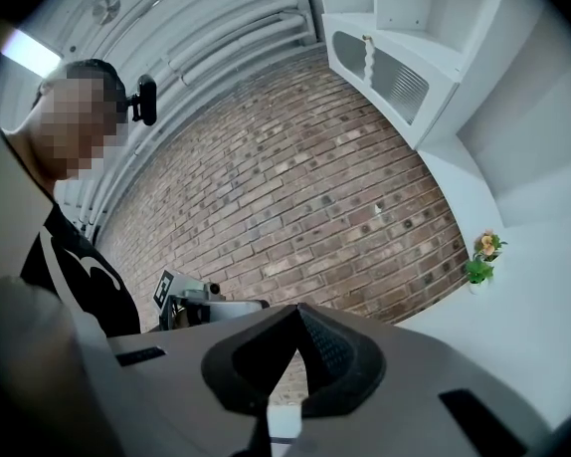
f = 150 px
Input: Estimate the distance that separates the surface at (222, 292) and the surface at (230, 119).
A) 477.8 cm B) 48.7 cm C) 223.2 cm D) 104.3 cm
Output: D)
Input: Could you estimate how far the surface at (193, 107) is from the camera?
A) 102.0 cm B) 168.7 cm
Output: A)
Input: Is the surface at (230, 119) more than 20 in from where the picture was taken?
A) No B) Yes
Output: B)
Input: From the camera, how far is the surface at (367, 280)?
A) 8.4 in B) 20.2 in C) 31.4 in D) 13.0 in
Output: B)
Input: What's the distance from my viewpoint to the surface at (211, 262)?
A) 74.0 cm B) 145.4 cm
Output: A)
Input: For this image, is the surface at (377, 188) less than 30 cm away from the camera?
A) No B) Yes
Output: A)
